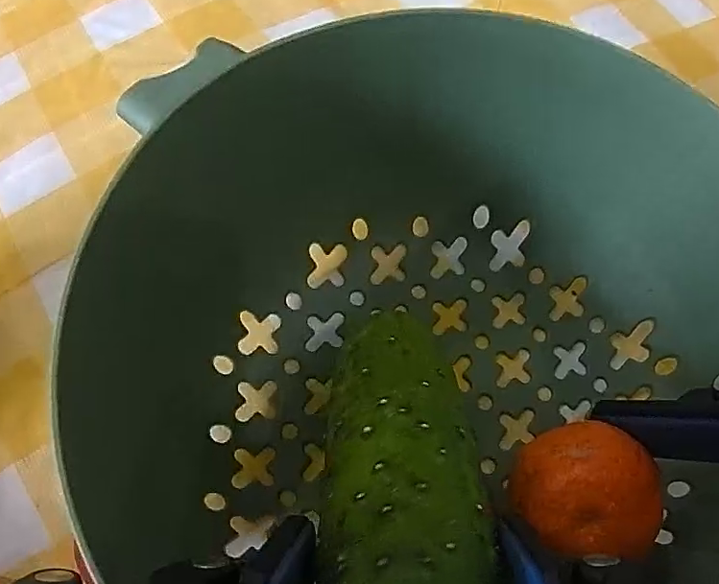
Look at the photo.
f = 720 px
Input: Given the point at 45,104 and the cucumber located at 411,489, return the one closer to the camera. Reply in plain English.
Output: The cucumber located at 411,489 is closer.
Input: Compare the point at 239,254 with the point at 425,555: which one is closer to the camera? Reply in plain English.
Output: Should be the point at 425,555.
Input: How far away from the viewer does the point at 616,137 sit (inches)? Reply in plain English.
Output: The camera is 7.9in from the point at 616,137.
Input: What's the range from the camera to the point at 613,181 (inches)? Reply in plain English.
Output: 8.3in or so.
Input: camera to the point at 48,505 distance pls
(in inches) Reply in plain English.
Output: It's roughly 7.6in from the lens.
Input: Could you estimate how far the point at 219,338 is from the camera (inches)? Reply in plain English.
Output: The depth is 8.0in.
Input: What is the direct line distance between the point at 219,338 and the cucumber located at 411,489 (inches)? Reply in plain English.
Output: 3.7in or so.
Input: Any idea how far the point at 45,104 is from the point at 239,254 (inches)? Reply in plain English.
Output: I get 5.1in.
